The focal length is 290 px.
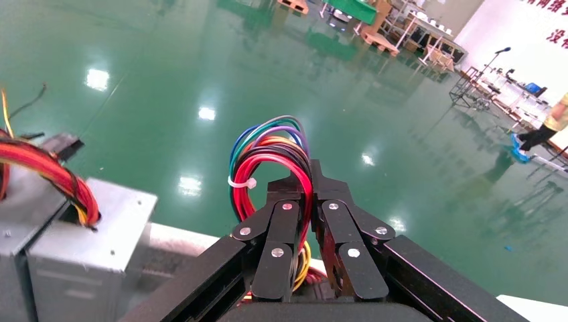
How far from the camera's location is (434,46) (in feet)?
12.208
